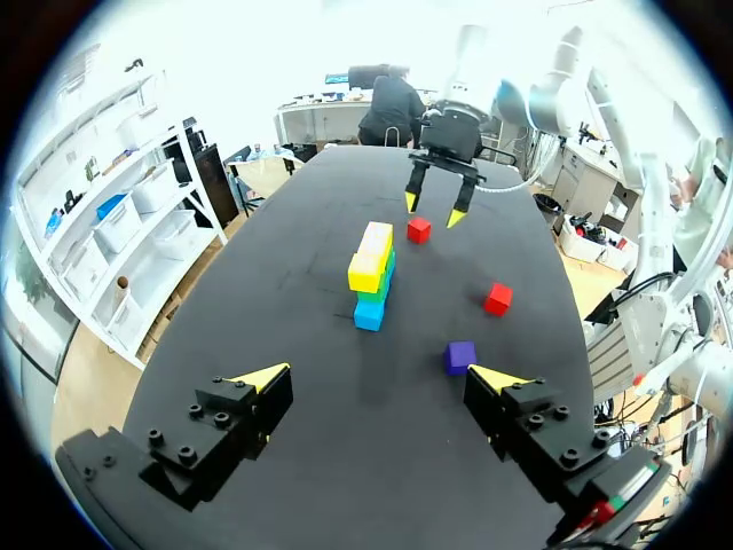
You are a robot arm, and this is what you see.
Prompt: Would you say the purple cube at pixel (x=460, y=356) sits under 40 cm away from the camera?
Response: Yes

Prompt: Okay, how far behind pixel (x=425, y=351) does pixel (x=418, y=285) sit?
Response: By about 6.8 cm.

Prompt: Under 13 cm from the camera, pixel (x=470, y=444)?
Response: No

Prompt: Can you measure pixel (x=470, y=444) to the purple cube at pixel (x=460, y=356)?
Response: It's about 10.3 cm.

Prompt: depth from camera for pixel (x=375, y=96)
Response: 147.4 cm from the camera.

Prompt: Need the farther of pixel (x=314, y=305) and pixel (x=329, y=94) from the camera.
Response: Looks like pixel (x=329, y=94).

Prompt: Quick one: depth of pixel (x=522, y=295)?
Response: I'd say 33.6 cm.

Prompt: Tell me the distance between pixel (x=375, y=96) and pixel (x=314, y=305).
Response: My estimate is 185.0 cm.

